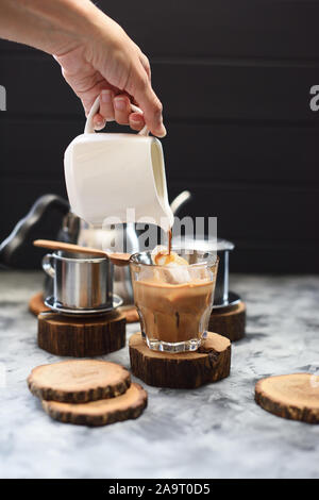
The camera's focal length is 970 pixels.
What's nearer the camera in this picture, the white ceramic pitcher at (117, 177) or the metal cup at (80, 280)?
the white ceramic pitcher
What's the distance to the glass of iced coffee at (173, 297) from the camera position?
37.0 in
What's the distance to the spot at pixel (163, 370) from the camera position?
36.8 in
What depth would a depth sensor at the camera report for the round wood slice at (100, 409)?
33.7 in
What's the length of the vector from the glass of iced coffee at (173, 297) to the white ceramic pitcher at (117, 177)?
5.1 in
Depth-wise, which is further back, the spot at pixel (124, 385) or the spot at pixel (259, 60)?
the spot at pixel (259, 60)
For this image, determine the depth of the spot at pixel (272, 387).
35.4 in
